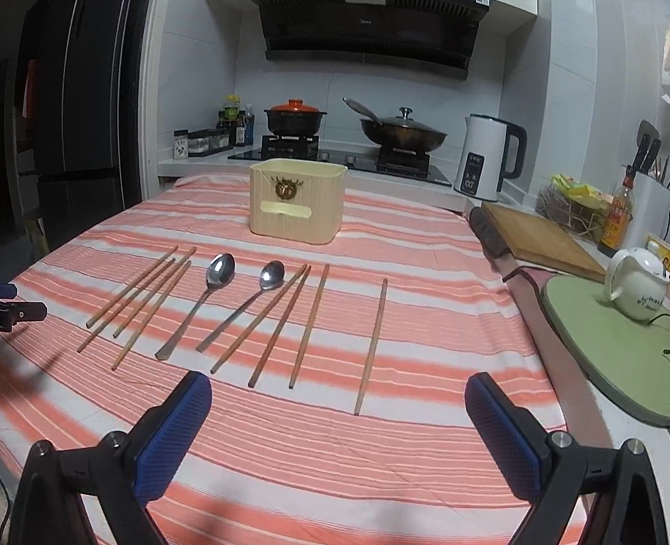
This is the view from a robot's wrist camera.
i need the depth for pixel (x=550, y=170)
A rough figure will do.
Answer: The range from the camera to pixel (x=550, y=170) is 0.78 m.
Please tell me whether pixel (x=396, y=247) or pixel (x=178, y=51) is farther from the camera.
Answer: Given pixel (x=396, y=247) and pixel (x=178, y=51), the farther one from the lens is pixel (x=178, y=51).
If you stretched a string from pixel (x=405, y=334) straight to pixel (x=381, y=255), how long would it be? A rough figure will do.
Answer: The segment joining pixel (x=405, y=334) and pixel (x=381, y=255) has a length of 0.20 m.
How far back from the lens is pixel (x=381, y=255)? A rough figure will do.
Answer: From the lens, pixel (x=381, y=255) is about 0.52 m away.
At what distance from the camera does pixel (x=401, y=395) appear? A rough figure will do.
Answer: As far as I can tell, pixel (x=401, y=395) is 0.27 m from the camera.
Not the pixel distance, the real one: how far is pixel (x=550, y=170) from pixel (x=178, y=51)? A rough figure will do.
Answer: As the crow flies, pixel (x=550, y=170) to pixel (x=178, y=51) is 1.36 m.
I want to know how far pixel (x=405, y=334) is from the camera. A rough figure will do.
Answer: The distance from the camera to pixel (x=405, y=334) is 0.35 m.
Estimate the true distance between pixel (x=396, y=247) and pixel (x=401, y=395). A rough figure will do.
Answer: The actual distance between pixel (x=396, y=247) and pixel (x=401, y=395) is close to 0.34 m.
